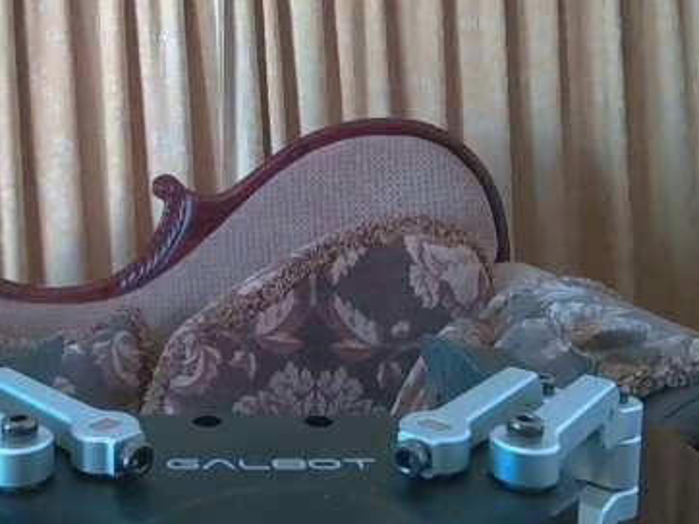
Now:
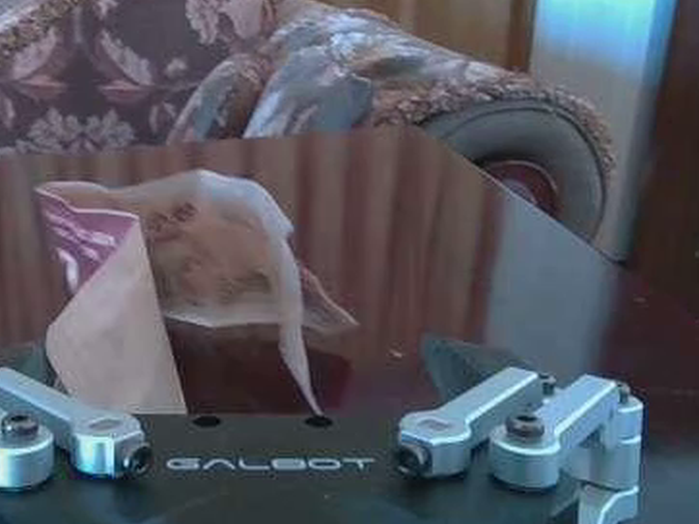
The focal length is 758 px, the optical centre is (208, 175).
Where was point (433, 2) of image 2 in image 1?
[653, 261]
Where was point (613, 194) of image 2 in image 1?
out of view
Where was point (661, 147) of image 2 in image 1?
out of view
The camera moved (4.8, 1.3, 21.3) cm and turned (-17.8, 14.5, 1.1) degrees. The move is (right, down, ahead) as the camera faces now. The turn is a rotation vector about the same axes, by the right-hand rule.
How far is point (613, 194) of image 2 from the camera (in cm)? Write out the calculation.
In image 1: out of view, so can't triangulate
Depth by eye ≈ 175.5 cm
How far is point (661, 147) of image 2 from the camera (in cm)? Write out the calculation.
In image 1: out of view, so can't triangulate
Depth by eye ≈ 160.2 cm
